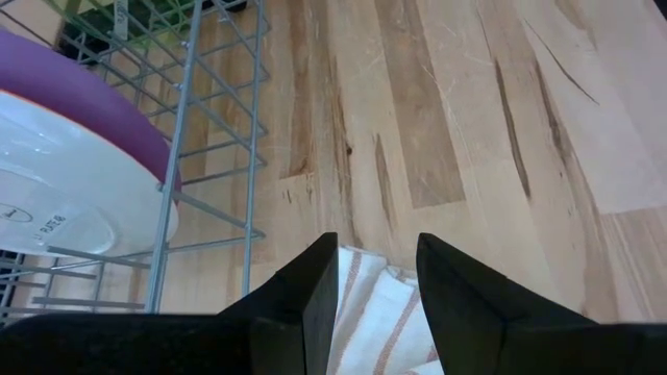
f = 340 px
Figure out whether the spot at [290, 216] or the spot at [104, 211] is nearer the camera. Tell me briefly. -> the spot at [104, 211]
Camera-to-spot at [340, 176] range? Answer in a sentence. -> The spot at [340, 176] sits about 323 millimetres away.
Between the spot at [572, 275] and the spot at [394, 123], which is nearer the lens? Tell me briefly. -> The spot at [572, 275], by the look of it.
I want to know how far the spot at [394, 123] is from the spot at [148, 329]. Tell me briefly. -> roughly 310 millimetres
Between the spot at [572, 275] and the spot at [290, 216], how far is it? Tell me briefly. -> ~232 millimetres
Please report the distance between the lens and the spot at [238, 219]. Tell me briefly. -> Depth: 344 millimetres.
